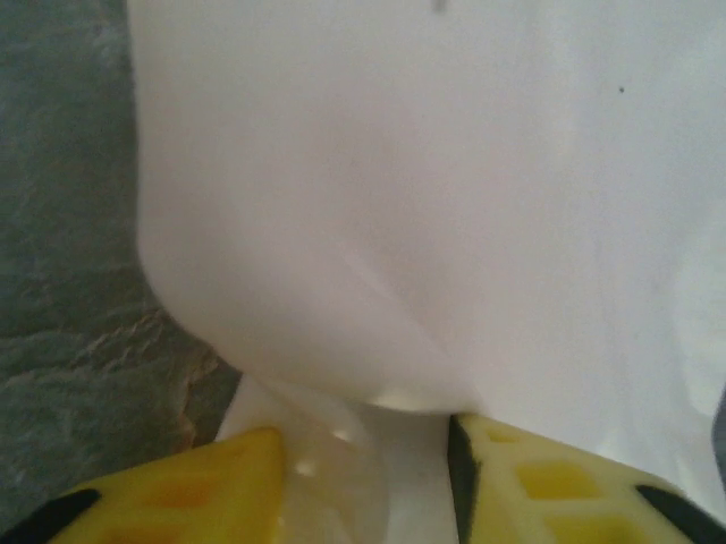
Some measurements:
Q1. Find the real distance, not the image one, between point (523, 262) and point (531, 201).
A1. I'd say 1.5 cm.

Q2. Find the real distance, not the image one, between point (23, 230) and point (597, 462).
A2. I'd say 9.6 cm.

Q3. Find the real distance, not the image one, between point (515, 161) and point (700, 212).
A3. I'd say 7.3 cm.

Q4. Point (700, 212) — depth?
A4. Its depth is about 13.0 cm.

Q5. Where along the depth axis is point (597, 462), counting from the camera?
A5. About 6.9 cm from the camera.

